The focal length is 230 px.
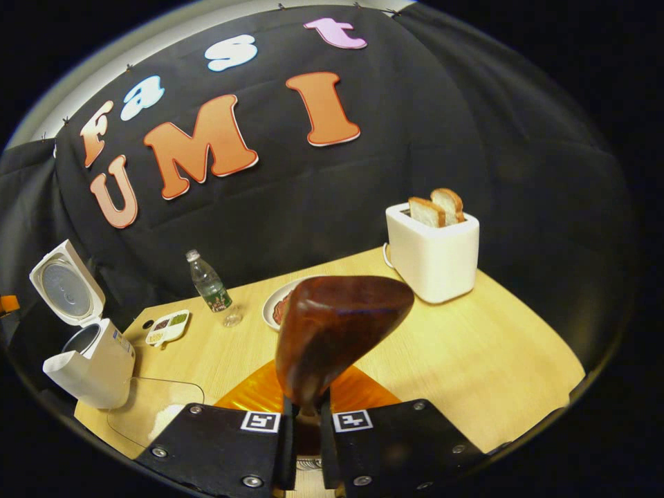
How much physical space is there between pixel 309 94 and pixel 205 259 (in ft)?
2.239

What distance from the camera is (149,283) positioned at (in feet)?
2.390

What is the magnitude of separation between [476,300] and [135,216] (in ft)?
3.448

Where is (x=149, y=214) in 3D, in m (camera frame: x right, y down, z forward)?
(-0.637, -0.146, 0.573)

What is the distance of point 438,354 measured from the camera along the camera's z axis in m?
0.274

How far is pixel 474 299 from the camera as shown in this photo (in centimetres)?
35.6

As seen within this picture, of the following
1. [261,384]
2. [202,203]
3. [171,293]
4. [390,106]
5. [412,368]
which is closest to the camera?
[261,384]

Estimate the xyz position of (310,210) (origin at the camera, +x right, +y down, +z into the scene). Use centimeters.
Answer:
(-6.0, -12.4, 61.8)

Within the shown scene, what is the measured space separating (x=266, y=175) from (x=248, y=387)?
585 mm

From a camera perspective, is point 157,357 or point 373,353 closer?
point 373,353

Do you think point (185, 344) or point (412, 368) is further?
point (185, 344)

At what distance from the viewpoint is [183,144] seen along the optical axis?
0.478m

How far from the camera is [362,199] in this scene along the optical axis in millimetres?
612

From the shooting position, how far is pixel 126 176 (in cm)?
48.7

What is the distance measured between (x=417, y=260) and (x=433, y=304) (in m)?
0.104

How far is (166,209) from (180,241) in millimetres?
136

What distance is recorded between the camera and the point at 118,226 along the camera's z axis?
572mm

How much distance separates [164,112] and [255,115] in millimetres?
332

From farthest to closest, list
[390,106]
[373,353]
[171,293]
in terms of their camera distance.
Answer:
[171,293] → [390,106] → [373,353]

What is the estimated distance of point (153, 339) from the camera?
17.36 inches

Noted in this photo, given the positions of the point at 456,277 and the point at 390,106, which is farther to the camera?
the point at 390,106

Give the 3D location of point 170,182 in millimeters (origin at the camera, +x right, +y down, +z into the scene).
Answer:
(-499, -248, 530)

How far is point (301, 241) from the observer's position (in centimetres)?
66.1
